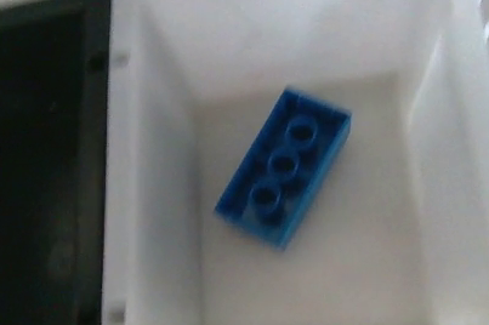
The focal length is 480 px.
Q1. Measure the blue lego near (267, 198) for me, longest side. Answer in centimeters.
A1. 6.5 centimeters.

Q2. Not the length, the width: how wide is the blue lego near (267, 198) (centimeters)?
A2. 3.4 centimeters.

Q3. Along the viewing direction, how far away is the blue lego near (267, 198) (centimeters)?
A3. 20.5 centimeters.

